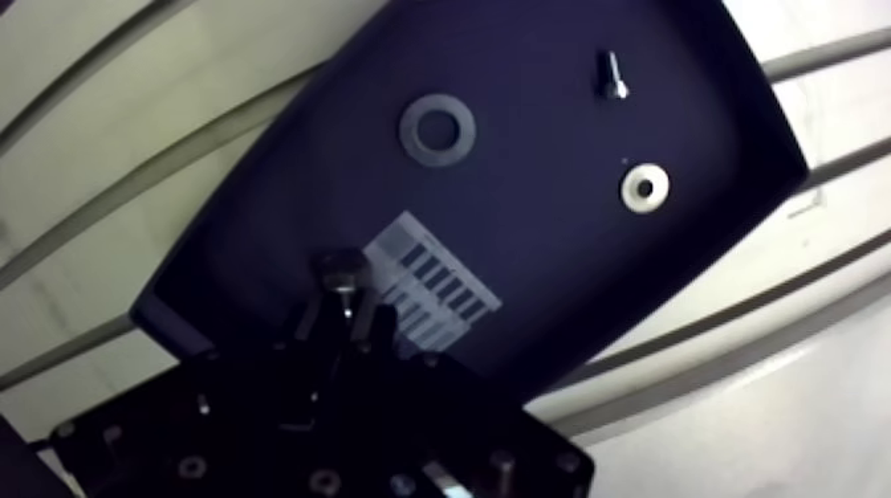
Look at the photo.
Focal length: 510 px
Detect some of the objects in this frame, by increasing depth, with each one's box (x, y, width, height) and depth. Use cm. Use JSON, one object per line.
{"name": "metal bolt", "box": [178, 456, 30, 23], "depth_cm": 8.1}
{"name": "metal bolt", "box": [556, 453, 25, 20], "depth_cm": 9.4}
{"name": "metal bolt", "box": [489, 450, 27, 47], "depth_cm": 9.5}
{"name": "metal bolt", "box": [103, 425, 19, 20], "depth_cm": 9.6}
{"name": "metal bolt", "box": [605, 50, 25, 51], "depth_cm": 14.2}
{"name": "silver metal washer", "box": [399, 94, 77, 74], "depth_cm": 15.2}
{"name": "dark blue plastic tray", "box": [133, 0, 673, 399], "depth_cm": 15.9}
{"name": "silver metal washer", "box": [621, 163, 49, 52], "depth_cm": 16.5}

